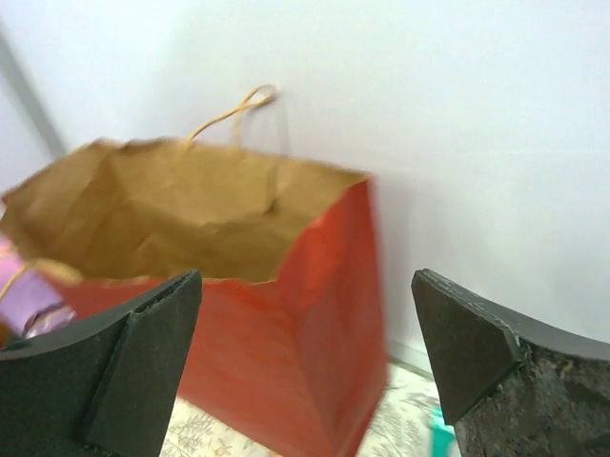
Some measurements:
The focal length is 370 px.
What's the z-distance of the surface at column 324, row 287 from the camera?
I'd say 23.2 centimeters.
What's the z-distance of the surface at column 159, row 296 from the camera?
I'd say 11.2 centimeters.
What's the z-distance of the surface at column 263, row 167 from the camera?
I'd say 30.7 centimeters.
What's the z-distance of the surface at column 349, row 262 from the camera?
I'd say 25.6 centimeters.
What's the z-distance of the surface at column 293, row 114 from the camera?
I'd say 35.3 centimeters.
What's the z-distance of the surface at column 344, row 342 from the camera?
I'd say 27.3 centimeters.
